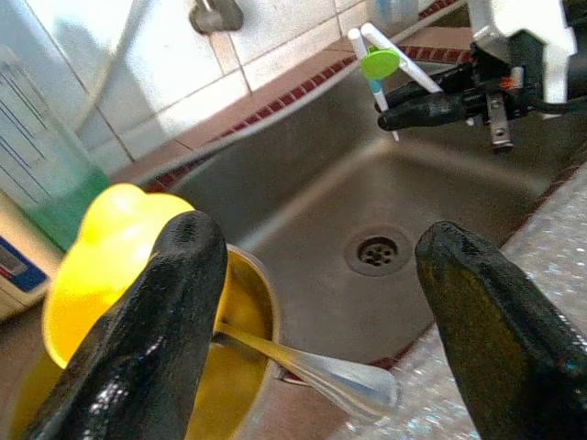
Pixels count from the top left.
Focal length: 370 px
the drain near (380, 249) real width ... 0.08 m
distance from camera to the drain near (380, 249) ... 0.48 m
